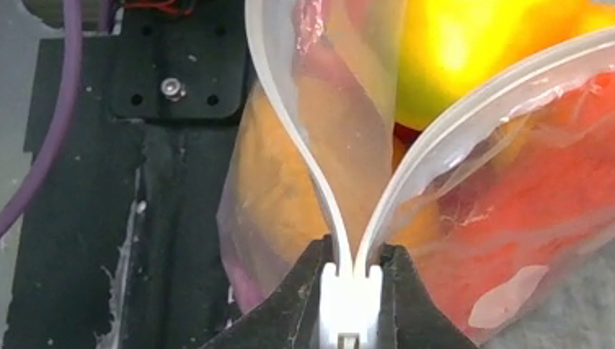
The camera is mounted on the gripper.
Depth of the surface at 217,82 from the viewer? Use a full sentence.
The surface at 217,82 lies at roughly 37.5 cm from the camera.
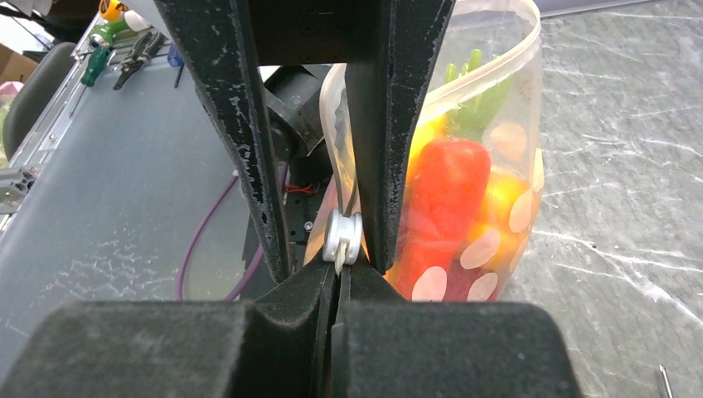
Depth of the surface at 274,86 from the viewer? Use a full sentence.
The surface at 274,86 lies at roughly 32.0 cm from the camera.
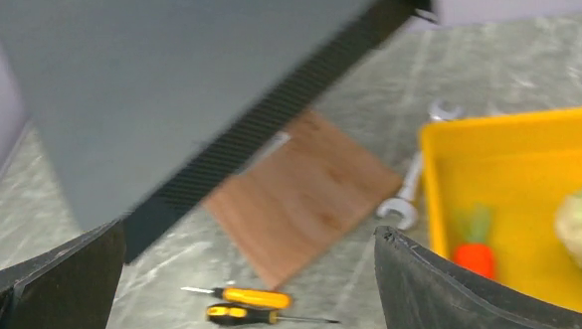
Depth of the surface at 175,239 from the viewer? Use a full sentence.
The surface at 175,239 lies at roughly 61.2 cm from the camera.
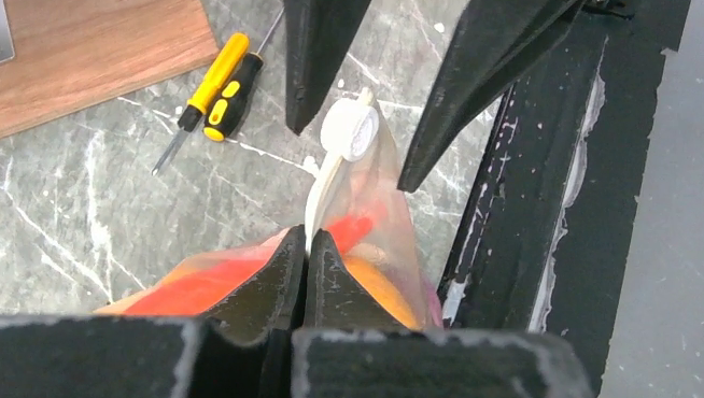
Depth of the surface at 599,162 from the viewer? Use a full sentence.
The surface at 599,162 lies at roughly 37.9 cm from the camera.
